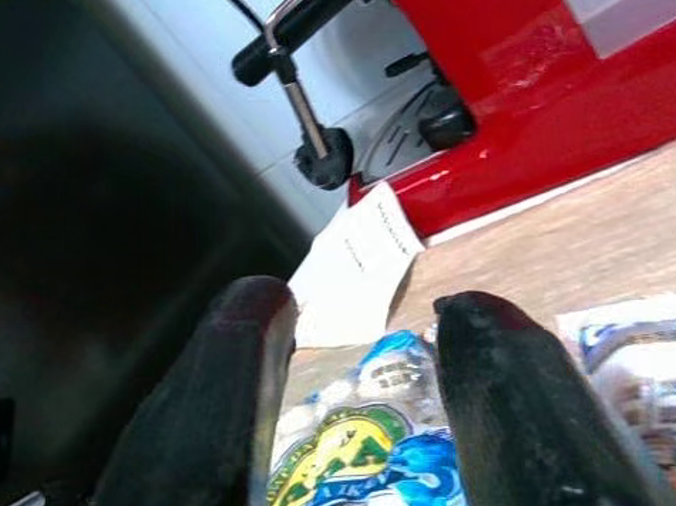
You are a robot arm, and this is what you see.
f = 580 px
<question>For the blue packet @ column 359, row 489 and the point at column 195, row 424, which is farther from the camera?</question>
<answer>the blue packet @ column 359, row 489</answer>
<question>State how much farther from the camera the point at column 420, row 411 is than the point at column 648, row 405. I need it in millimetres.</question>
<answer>around 72 mm</answer>
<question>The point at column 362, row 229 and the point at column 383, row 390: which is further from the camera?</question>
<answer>the point at column 362, row 229</answer>
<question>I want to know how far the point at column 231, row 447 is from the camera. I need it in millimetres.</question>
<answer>around 60 mm</answer>
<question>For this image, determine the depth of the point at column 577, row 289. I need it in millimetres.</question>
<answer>around 233 mm</answer>
